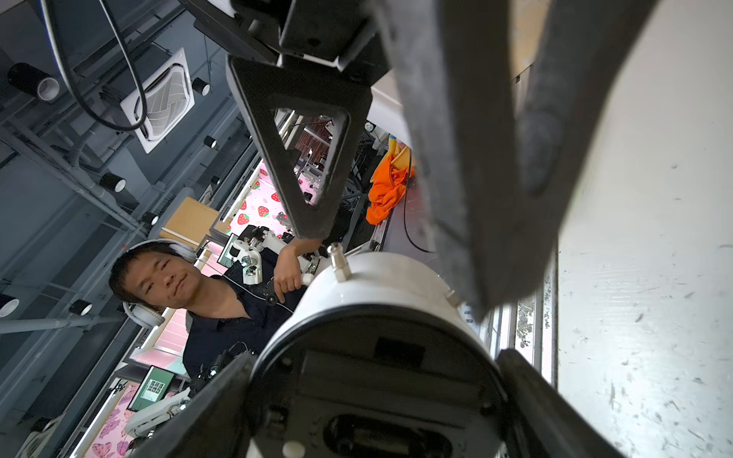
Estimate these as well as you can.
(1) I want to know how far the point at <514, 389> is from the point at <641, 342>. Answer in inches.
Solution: Just about 8.4 inches.
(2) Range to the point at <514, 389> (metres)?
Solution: I'd estimate 0.068 metres.
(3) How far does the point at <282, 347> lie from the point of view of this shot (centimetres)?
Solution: The point at <282, 347> sits about 7.0 centimetres away.
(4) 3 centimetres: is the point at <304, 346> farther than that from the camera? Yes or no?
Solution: yes
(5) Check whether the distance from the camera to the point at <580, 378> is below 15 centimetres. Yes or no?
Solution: no
